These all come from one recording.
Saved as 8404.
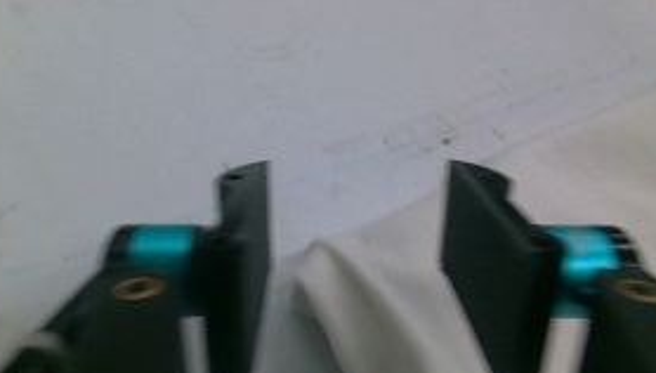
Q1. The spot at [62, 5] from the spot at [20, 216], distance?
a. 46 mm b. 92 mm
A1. b

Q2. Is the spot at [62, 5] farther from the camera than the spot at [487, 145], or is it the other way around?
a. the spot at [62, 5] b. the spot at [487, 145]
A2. b

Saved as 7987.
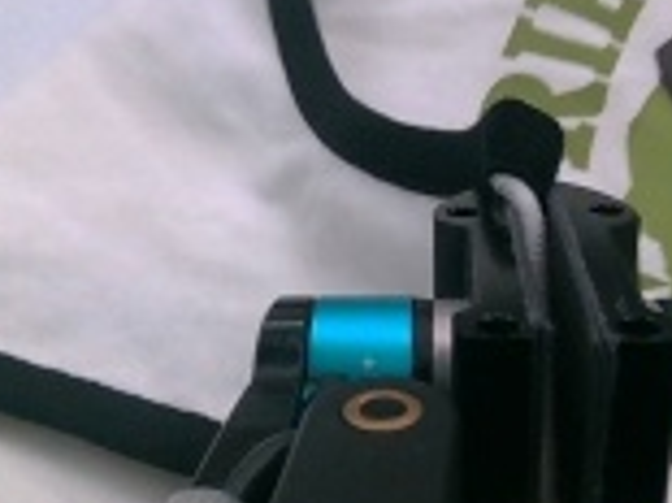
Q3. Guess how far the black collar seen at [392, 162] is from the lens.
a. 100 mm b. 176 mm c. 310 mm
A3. b

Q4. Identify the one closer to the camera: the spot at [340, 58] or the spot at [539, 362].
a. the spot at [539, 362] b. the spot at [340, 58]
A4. a

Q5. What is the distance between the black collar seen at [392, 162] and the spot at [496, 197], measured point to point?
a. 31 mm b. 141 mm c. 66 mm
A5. c

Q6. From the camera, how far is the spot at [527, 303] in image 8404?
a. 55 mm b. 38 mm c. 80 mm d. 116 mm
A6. c

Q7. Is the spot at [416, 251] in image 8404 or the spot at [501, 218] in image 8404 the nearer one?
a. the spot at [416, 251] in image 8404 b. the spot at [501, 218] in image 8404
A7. b

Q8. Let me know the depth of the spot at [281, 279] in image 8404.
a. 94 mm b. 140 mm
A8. b

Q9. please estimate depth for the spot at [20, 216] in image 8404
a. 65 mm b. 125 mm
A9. b

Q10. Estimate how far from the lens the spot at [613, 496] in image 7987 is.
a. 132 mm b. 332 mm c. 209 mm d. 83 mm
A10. d

